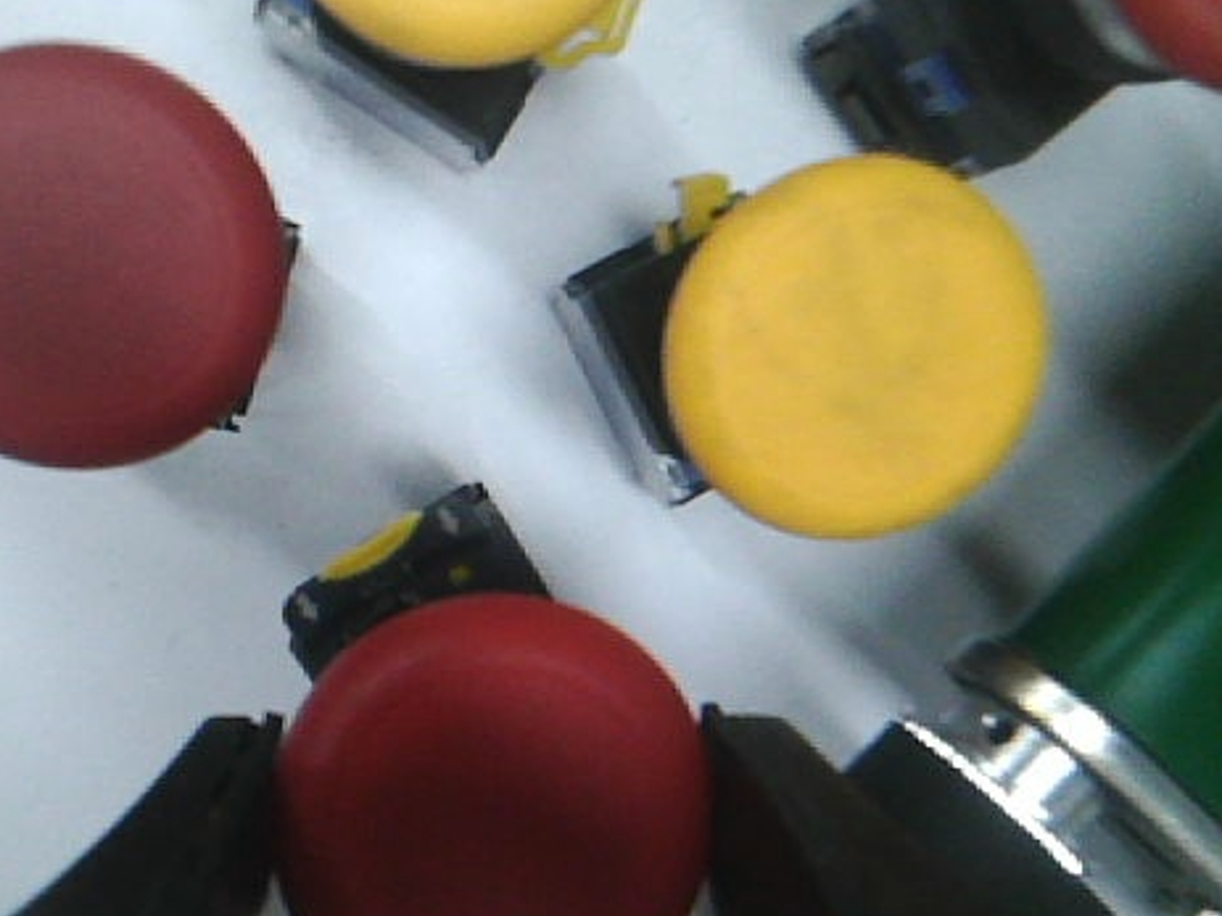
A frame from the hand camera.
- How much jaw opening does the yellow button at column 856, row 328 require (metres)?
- 0.038 metres.
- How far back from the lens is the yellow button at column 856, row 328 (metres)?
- 0.129 metres.
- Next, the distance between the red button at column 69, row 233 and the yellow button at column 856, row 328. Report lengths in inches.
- 3.0 inches.
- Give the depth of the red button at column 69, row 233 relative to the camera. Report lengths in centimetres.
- 11.9 centimetres.
